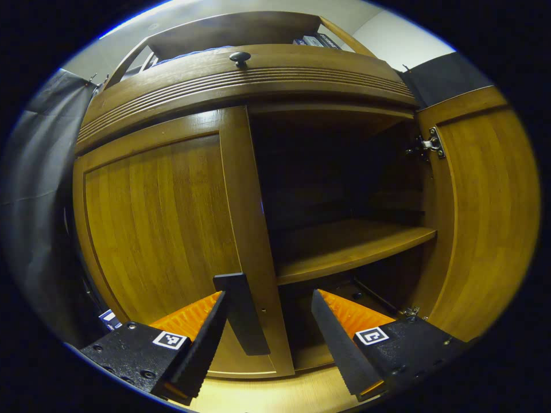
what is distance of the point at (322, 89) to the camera 177 mm
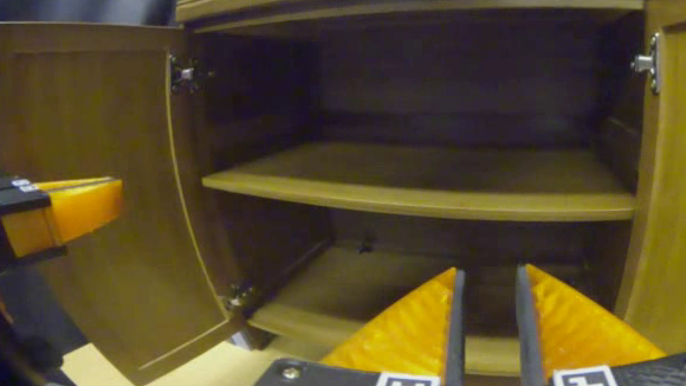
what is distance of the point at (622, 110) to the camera 330 mm
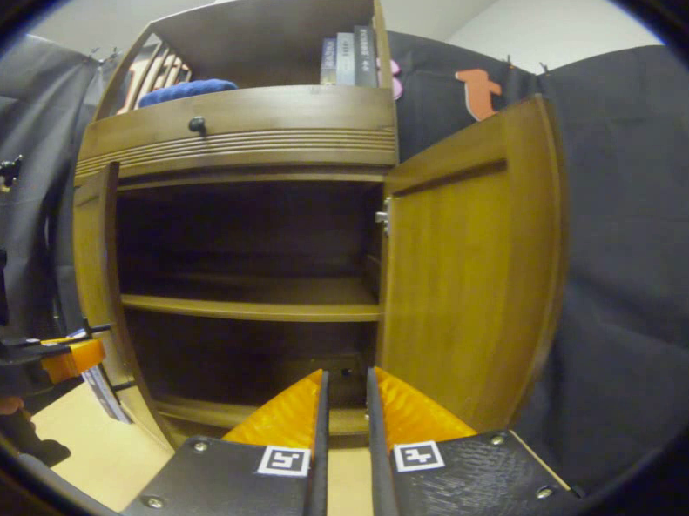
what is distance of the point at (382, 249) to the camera 377 mm
